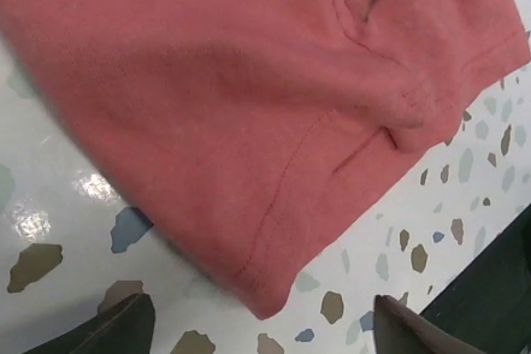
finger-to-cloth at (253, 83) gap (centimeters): 8.0
